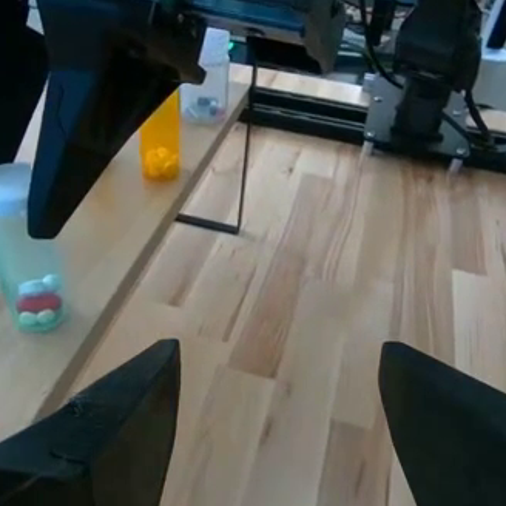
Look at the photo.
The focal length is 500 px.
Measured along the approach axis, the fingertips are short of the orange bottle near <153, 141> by 19.0 cm.
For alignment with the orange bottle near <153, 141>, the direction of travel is left.
